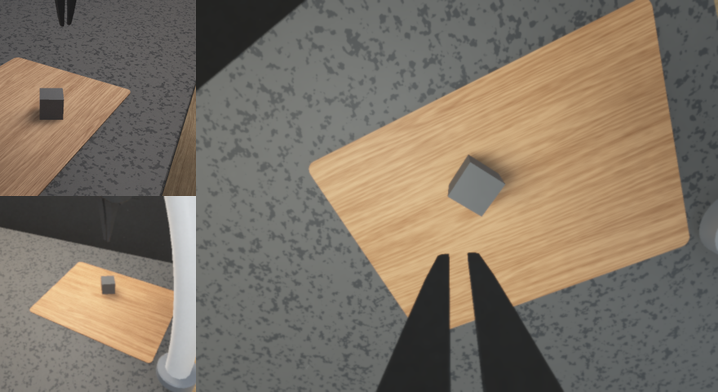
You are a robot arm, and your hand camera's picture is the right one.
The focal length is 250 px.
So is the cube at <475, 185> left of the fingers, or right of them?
Right, as far as I can tell.
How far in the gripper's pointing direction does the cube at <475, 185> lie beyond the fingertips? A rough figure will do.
Estimated 12 cm.
